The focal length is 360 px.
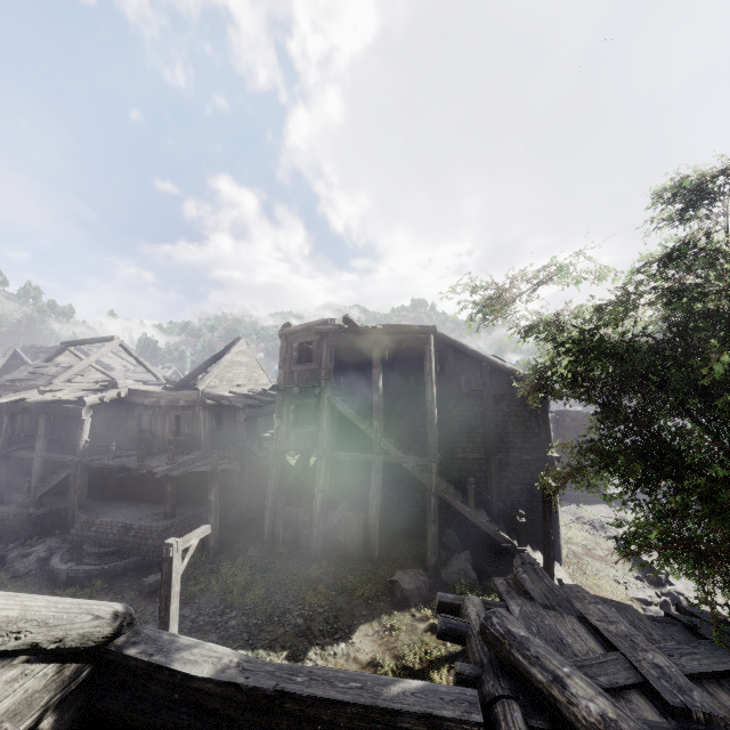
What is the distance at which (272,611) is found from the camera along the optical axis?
1235cm

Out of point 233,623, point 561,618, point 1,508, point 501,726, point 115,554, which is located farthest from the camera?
point 1,508

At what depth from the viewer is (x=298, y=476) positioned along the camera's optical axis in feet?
63.0

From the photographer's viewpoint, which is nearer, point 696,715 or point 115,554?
point 696,715

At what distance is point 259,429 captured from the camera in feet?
79.8

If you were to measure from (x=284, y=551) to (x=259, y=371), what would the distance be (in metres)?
12.5

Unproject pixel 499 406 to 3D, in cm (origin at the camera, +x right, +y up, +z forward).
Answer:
(620, -193, 1689)

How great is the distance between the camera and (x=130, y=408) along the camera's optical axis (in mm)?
19328

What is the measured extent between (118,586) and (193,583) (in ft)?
9.27

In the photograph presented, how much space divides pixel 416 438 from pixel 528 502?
5585 millimetres

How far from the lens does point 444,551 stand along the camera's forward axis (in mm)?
15477

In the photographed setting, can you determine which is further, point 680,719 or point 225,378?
point 225,378

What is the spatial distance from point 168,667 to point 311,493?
57.2 ft

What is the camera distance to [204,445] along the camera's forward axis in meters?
18.1

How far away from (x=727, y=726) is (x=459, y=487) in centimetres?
1340

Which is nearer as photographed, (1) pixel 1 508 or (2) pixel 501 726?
(2) pixel 501 726

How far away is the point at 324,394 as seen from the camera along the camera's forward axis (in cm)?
1605

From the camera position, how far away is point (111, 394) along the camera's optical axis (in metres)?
18.5

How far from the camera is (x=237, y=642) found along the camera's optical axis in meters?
11.1

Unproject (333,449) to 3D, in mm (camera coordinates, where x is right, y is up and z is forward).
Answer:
(-1421, -3849, 16531)

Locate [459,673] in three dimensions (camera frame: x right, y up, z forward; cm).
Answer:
(104, -342, 405)

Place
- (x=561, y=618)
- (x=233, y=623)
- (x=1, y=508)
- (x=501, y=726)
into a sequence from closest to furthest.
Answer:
1. (x=501, y=726)
2. (x=561, y=618)
3. (x=233, y=623)
4. (x=1, y=508)

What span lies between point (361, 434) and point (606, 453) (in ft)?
34.5
